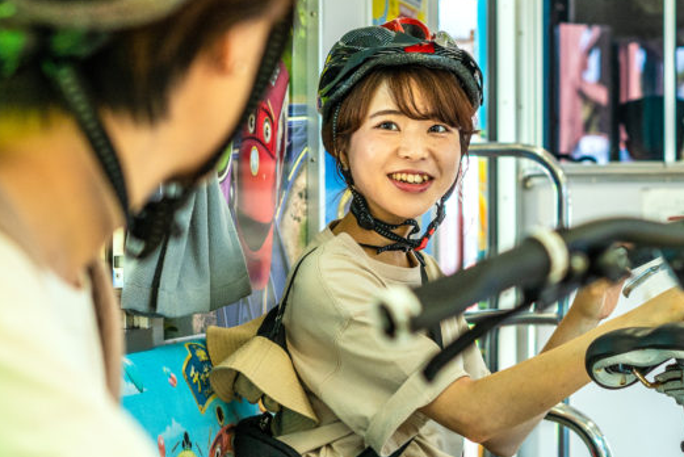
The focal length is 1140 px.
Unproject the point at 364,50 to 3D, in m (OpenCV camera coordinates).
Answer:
(0.04, -0.29, 1.90)

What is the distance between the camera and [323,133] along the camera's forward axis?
2.05 m

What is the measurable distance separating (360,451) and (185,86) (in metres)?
1.09

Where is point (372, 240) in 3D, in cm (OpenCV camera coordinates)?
(5, 2, 197)

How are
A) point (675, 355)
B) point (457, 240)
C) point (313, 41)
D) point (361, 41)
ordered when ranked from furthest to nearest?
point (457, 240), point (313, 41), point (361, 41), point (675, 355)

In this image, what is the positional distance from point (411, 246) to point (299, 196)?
1.63ft

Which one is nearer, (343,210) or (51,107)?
(51,107)

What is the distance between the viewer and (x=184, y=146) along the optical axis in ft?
2.71

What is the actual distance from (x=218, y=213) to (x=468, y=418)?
0.50 m

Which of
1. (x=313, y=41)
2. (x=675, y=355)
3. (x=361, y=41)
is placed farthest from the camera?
(x=313, y=41)

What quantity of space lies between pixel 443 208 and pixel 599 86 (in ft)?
7.65

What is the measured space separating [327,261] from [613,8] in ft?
9.26

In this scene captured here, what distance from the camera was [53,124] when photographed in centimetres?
78

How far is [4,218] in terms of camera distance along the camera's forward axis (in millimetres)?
691

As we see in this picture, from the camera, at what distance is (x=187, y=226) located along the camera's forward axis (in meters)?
1.77

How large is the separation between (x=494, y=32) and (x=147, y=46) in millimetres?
3679

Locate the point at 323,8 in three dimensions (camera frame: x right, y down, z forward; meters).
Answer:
(-0.04, -0.46, 2.42)

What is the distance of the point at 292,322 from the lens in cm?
182

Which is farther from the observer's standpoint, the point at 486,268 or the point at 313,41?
the point at 313,41

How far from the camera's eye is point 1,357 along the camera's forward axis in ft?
1.92

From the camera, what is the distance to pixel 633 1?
13.9ft

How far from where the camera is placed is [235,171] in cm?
209

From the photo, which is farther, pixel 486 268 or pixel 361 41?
pixel 361 41
